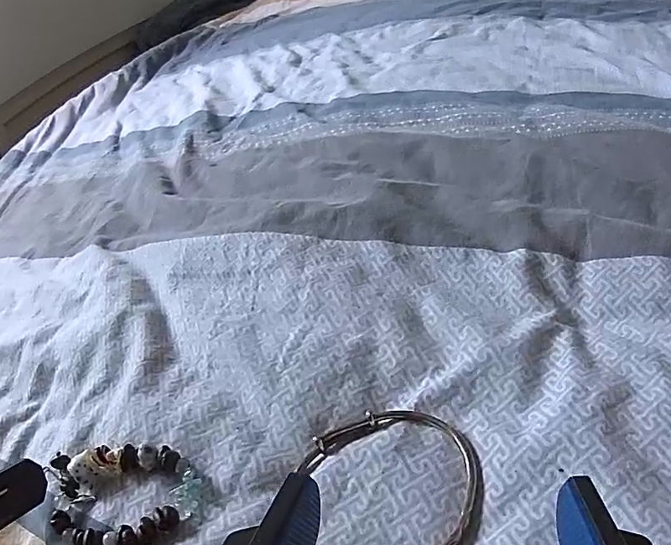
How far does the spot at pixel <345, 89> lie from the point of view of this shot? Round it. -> 53cm
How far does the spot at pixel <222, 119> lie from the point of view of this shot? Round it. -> 56cm
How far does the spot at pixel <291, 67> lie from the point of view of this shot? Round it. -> 67cm
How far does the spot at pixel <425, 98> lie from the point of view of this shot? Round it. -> 45cm
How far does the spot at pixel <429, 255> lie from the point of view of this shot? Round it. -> 26cm
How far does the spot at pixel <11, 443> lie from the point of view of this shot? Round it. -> 24cm
